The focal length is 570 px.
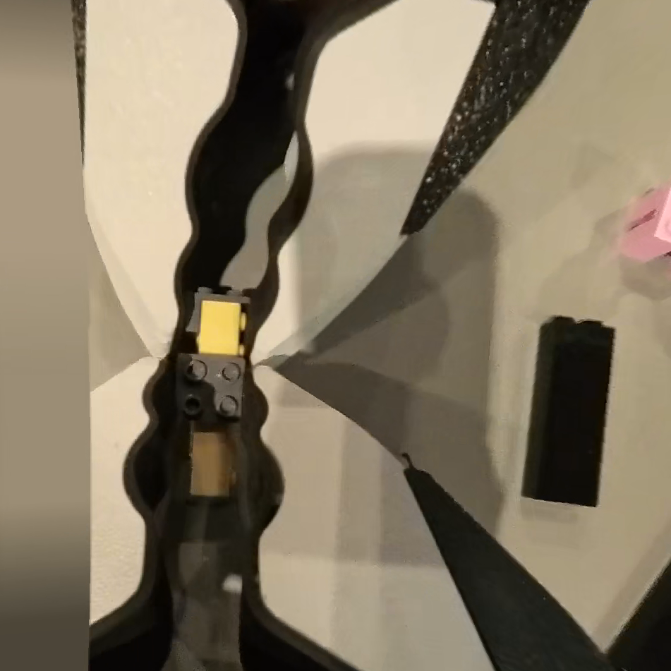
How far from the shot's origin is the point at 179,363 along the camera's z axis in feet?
0.437

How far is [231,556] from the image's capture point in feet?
0.489

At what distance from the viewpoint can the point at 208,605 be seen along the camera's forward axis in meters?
0.145

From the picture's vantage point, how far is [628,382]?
183mm

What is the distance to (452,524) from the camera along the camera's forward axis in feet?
0.285

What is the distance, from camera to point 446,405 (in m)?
0.170

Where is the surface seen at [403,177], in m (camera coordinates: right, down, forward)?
(0.010, -0.029, 0.122)

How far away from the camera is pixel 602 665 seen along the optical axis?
0.227 feet

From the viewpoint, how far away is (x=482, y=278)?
0.588 feet

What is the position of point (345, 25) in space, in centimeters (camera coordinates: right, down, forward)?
(-0.1, -5.1, 10.8)

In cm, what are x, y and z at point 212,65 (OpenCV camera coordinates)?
(-2.4, -4.7, 10.6)

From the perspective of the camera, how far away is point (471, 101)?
0.383 feet
